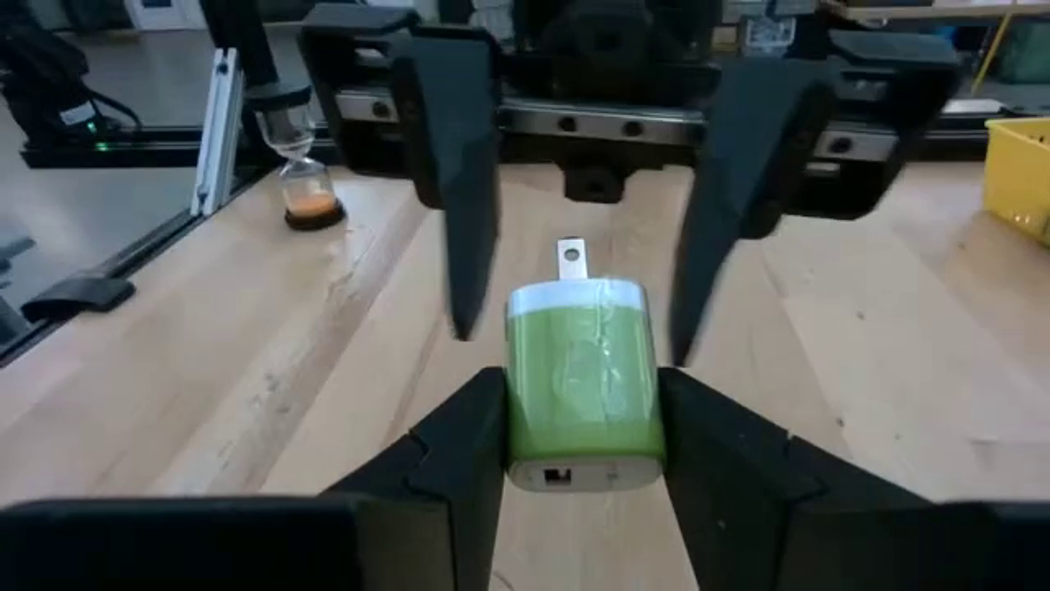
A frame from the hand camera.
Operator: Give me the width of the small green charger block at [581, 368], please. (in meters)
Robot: 0.027
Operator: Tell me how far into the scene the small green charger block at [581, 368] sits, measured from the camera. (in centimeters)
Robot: 9.6
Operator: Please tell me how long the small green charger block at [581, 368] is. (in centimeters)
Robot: 4.0
